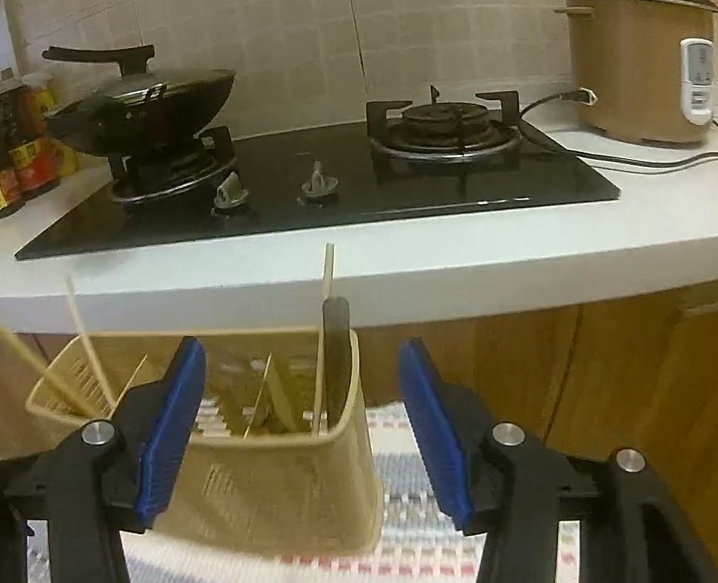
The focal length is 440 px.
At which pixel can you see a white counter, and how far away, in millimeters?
(662,223), 336 millimeters

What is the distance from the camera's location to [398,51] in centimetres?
75.8

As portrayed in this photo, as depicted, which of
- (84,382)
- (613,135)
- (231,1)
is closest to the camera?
(84,382)

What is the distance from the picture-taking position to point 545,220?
0.37 metres

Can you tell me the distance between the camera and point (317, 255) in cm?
36.7

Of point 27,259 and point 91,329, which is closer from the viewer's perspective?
point 91,329

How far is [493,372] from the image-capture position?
40.9cm

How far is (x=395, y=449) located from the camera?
32.9 centimetres

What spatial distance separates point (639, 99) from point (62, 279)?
0.78m

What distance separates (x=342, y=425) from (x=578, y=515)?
0.11m

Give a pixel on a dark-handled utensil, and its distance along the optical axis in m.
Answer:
(336, 351), 0.212 m

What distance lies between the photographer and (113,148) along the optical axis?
1.672 ft

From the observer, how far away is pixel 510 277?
0.33 metres

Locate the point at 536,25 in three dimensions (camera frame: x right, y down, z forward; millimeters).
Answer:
(379, -518, 712)

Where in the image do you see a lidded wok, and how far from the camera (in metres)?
[144, 102], 0.437 metres

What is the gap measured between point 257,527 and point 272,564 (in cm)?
4.5

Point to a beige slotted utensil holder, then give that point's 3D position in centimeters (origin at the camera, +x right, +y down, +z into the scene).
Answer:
(279, 478), at (-3.5, 9.0, 19.2)

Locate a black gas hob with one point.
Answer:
(322, 187)

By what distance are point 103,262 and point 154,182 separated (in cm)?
20.5

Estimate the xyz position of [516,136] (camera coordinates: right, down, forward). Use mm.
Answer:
(221, -205, 545)

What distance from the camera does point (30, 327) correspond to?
391 millimetres

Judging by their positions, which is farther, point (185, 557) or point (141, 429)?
point (185, 557)

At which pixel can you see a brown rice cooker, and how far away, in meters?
(638, 67), 0.462 meters
